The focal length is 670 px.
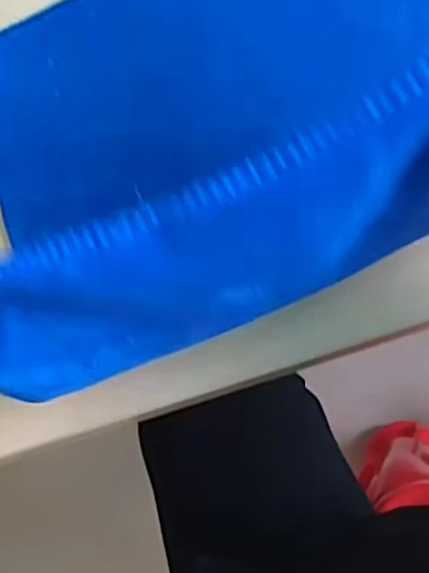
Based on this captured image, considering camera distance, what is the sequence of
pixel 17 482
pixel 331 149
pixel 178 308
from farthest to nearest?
pixel 17 482, pixel 178 308, pixel 331 149

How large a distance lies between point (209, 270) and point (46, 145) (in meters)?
0.19

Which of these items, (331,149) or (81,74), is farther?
(81,74)

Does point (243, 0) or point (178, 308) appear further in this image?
point (243, 0)

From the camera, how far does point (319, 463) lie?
518 millimetres

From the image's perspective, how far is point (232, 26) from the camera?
1.317 feet

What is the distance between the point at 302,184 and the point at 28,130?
231 millimetres

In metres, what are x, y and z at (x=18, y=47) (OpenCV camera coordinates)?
(-0.108, -0.127, 0.434)

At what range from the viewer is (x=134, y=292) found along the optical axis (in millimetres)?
261

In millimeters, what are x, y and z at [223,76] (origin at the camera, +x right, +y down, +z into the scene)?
(7, -107, 399)

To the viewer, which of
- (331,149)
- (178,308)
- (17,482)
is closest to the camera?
(331,149)

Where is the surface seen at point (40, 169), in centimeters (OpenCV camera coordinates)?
(-9.4, -5.9, 40.8)

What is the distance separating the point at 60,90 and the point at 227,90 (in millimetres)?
94

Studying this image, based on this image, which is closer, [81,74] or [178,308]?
[178,308]

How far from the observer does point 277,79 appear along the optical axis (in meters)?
0.39

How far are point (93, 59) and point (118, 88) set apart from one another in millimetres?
22

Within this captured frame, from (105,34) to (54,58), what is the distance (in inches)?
1.26

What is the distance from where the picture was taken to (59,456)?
26.32 inches

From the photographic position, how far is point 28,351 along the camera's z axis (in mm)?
282

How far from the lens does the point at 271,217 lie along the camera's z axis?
24.0cm

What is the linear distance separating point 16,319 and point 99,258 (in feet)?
0.16

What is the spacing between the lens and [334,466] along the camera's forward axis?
0.53 metres

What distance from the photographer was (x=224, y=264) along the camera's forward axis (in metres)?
0.26
